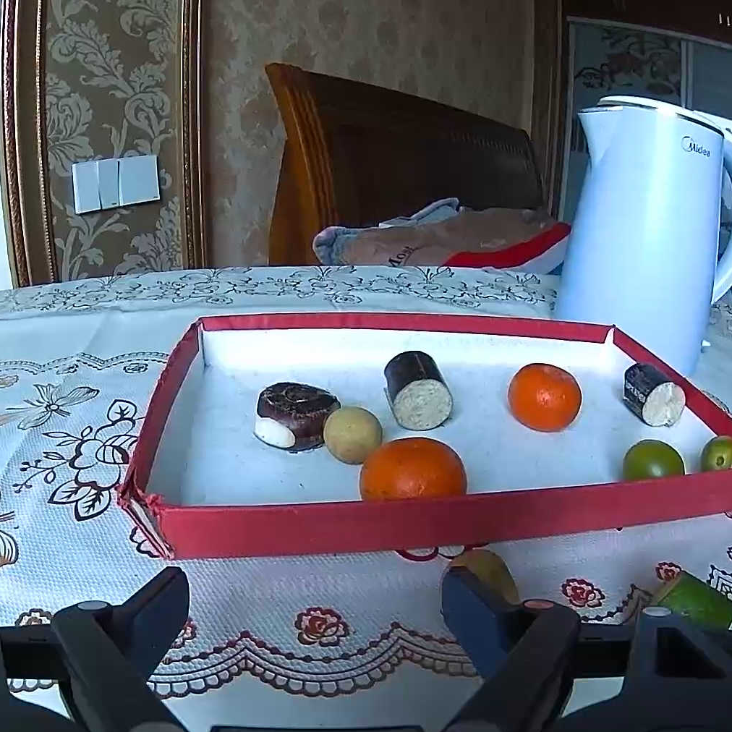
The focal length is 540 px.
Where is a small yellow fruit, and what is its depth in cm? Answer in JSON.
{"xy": [353, 434], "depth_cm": 25.2}
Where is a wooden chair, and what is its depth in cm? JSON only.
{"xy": [395, 176], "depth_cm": 134.8}
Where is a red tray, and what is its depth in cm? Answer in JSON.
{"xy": [438, 523], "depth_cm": 20.5}
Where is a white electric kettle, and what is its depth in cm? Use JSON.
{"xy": [652, 230], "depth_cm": 35.1}
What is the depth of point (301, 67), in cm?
110.3
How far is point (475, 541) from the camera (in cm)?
21.5
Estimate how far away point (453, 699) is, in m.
0.157
